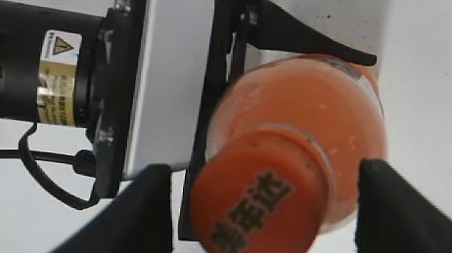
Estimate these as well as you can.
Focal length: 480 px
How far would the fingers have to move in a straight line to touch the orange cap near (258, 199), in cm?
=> 1.9 cm.
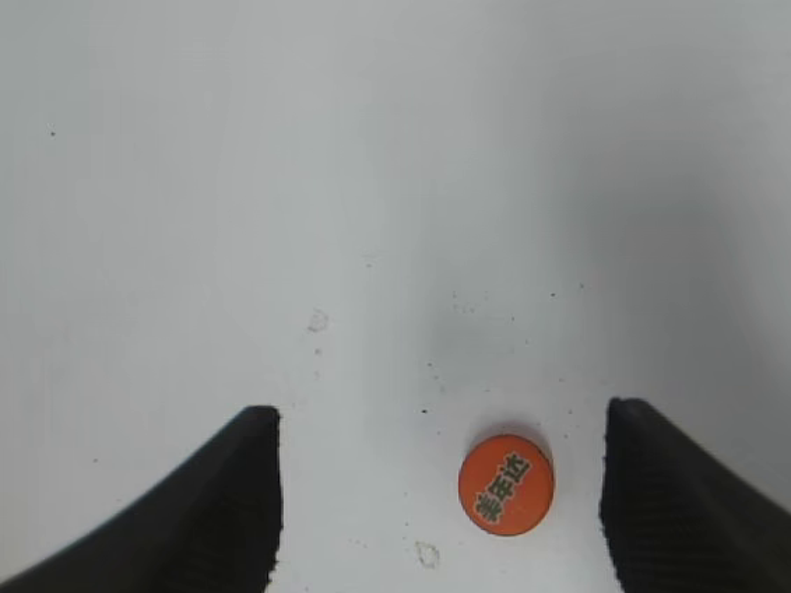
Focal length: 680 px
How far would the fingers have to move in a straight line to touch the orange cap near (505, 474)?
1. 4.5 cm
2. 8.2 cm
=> 2
